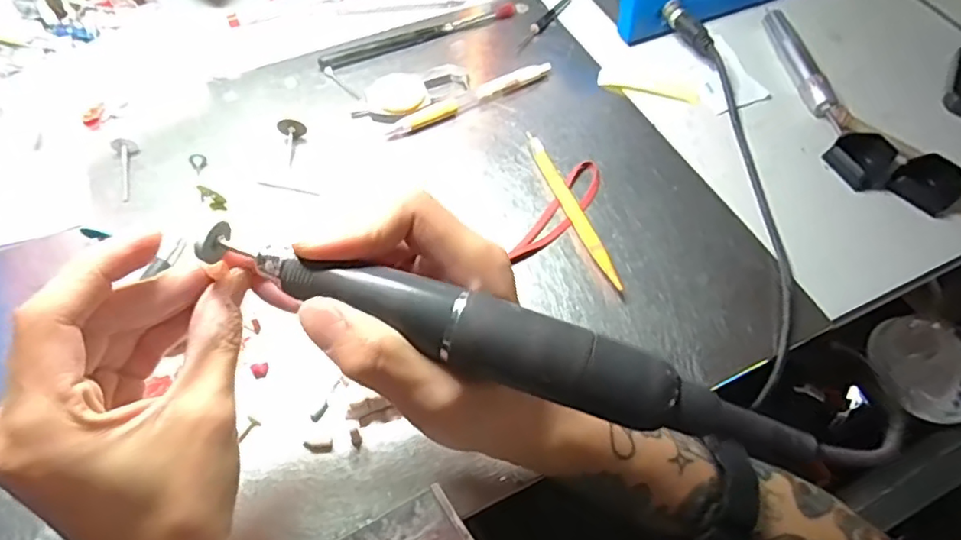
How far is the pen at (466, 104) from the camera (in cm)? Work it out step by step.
Opposite edges: (385, 134), (551, 66)
Physical size parallel to the image plane ≈ 13.2 cm
Size in the image = √((551 − 385)² + (134 − 66)²) = 179 px
Focal length ≈ 600 px
Depth = focal length × physical size / size in the image = 600 × 13.2 / 179 = 44.2 cm
